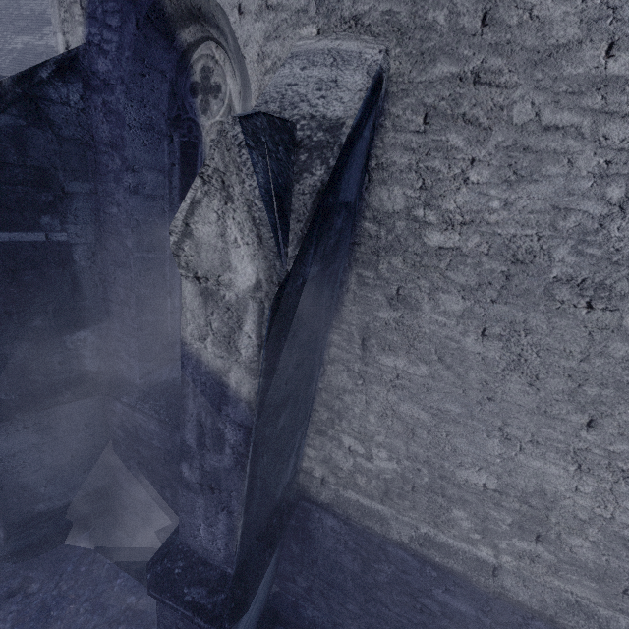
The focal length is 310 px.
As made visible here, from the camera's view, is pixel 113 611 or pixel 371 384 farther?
pixel 113 611

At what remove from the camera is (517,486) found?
8.11ft

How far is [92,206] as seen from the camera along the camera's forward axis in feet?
10.8

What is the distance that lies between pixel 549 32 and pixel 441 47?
53 centimetres

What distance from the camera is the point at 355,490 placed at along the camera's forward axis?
3100mm

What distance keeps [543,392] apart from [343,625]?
143 inches

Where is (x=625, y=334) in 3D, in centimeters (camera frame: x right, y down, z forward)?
(189, 12, 191)

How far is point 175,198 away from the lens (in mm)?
3256

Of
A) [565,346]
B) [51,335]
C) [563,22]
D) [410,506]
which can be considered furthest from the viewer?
[51,335]

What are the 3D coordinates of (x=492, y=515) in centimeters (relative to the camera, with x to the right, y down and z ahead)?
(149, 168, 263)

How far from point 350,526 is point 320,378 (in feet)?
4.96

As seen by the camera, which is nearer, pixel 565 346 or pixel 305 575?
pixel 565 346

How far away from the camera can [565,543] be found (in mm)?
2457

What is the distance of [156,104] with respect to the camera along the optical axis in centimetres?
289

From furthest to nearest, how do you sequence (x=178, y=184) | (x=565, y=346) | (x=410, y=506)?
1. (x=178, y=184)
2. (x=410, y=506)
3. (x=565, y=346)

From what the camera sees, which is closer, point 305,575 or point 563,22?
point 563,22

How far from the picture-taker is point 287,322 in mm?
1727

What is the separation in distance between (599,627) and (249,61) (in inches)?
199

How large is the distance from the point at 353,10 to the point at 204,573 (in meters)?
3.94

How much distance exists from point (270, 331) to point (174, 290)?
2.55 metres

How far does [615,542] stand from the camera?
2.30 metres

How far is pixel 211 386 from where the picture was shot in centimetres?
175

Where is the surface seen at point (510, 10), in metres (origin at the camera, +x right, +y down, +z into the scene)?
(1.05, -1.63, 1.68)
